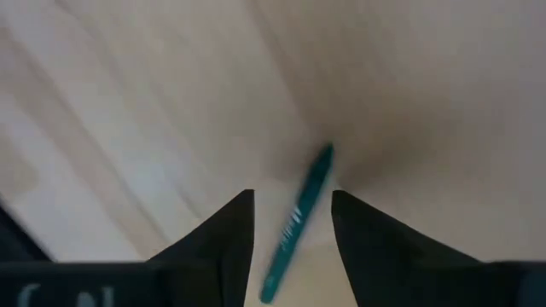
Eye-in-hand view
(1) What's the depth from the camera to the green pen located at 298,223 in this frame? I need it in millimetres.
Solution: It's roughly 123 millimetres from the lens.
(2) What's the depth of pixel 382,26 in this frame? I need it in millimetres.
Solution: It's roughly 88 millimetres from the lens.
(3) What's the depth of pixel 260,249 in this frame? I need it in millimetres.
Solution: It's roughly 137 millimetres from the lens.
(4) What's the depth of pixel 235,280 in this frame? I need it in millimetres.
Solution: It's roughly 68 millimetres from the lens.
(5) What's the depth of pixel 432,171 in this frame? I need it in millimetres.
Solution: It's roughly 101 millimetres from the lens.
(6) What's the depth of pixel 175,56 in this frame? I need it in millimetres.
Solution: It's roughly 111 millimetres from the lens.
